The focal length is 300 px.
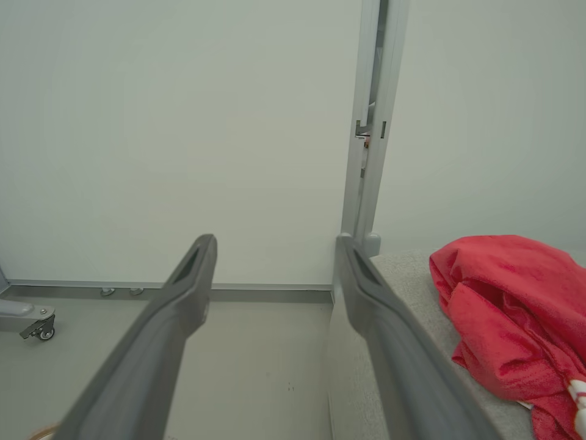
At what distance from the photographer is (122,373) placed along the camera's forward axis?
5.8 cm

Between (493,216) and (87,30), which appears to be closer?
(87,30)

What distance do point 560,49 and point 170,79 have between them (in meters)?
0.76

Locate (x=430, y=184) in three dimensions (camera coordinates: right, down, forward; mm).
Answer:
(305, -79, 697)

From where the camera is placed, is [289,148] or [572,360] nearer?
[572,360]

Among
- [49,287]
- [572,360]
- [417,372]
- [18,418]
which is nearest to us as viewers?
[417,372]

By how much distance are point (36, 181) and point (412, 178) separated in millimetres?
878

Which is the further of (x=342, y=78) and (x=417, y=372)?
(x=342, y=78)

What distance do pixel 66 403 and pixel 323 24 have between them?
0.90 m

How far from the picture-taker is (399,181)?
69.2cm

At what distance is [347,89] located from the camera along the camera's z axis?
608 mm

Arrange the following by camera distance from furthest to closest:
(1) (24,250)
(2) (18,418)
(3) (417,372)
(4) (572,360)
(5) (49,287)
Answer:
(5) (49,287) > (1) (24,250) > (2) (18,418) > (4) (572,360) > (3) (417,372)

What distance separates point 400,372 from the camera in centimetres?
6.6

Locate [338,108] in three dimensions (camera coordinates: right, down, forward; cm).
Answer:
(9.3, -22.8, 62.2)

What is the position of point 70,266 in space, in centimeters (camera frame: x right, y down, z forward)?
(-60.6, 12.9, 75.5)

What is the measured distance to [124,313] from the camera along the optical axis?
2.563 ft

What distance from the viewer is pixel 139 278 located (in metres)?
0.78

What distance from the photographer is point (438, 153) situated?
66.8 cm

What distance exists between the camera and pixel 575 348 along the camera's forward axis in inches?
9.10

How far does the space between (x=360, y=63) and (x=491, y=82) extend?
26.1cm

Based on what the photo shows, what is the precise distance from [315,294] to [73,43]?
2.720 ft

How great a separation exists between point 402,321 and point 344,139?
61.2 cm

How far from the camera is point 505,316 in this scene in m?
0.26
